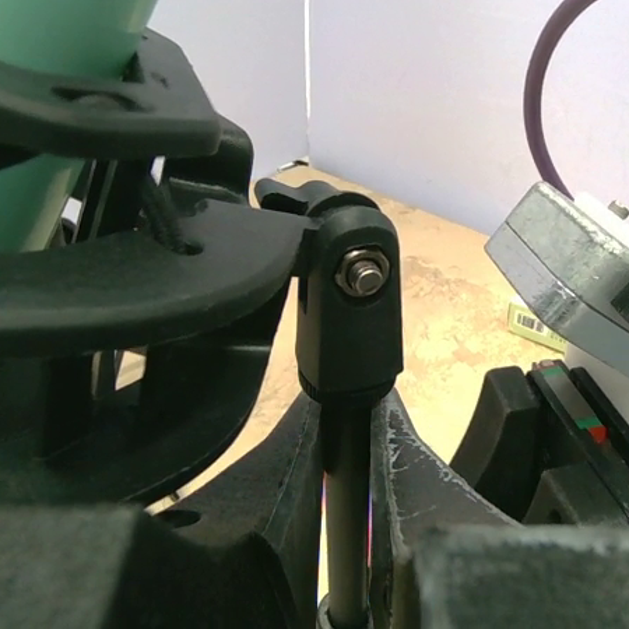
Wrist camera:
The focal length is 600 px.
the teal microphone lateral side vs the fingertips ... Left
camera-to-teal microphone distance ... 7.4 cm
